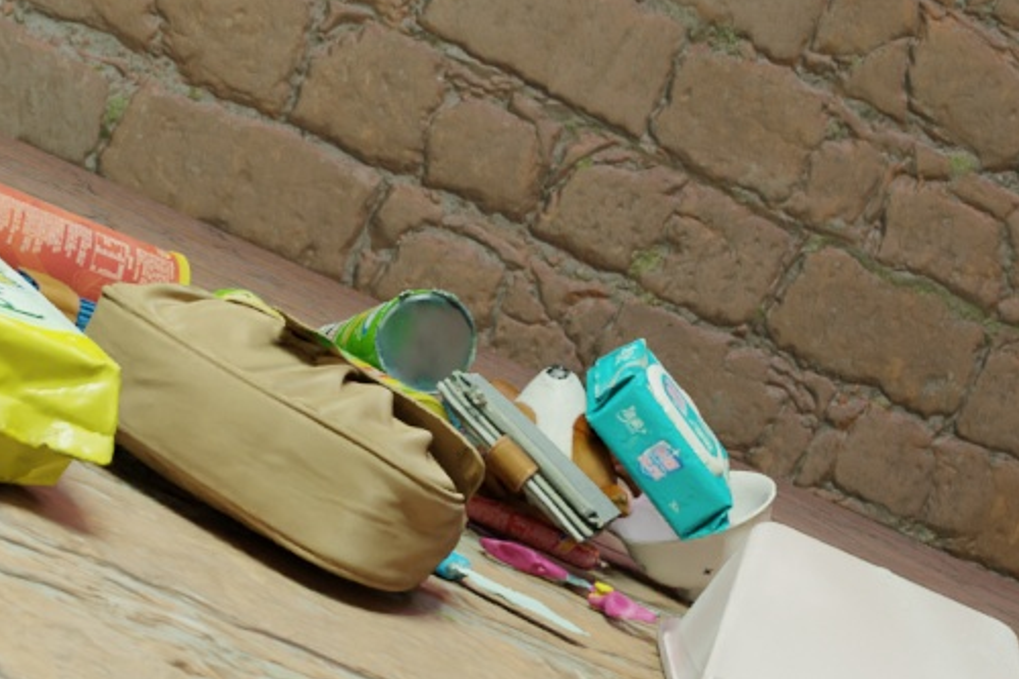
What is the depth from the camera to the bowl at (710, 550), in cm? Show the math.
Edge pixels: (749, 469), (648, 580)
True size across the view ≈ 10.5 cm
Apparent size = sqrt((749 - 648)^2 + (580 - 469)^2) = 150 px
Focal length ≈ 1870 px
Distance from the camera = focal length * true size / apparent size = 1870 * 10.5 / 150 = 130.9 cm
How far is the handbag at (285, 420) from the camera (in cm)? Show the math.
Edge pixels: (91, 316), (459, 536)
True size across the view ≈ 20.4 cm
Apparent size = sqrt((459 - 91)^2 + (536 - 316)^2) = 429 px
Distance from the camera = focal length * true size / apparent size = 1870 * 20.4 / 429 = 88.9 cm
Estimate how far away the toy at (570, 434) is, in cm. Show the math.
Edge pixels: (496, 378), (630, 510)
True size across the view ≈ 13.1 cm
Apparent size = sqrt((630 - 496)^2 + (510 - 378)^2) = 188 px
Distance from the camera = focal length * true size / apparent size = 1870 * 13.1 / 188 = 130.3 cm
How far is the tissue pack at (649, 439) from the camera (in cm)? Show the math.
Edge pixels: (601, 356), (723, 529)
True size across the view ≈ 14.2 cm
Apparent size = sqrt((723 - 601)^2 + (529 - 356)^2) = 212 px
Distance from the camera = focal length * true size / apparent size = 1870 * 14.2 / 212 = 125.3 cm
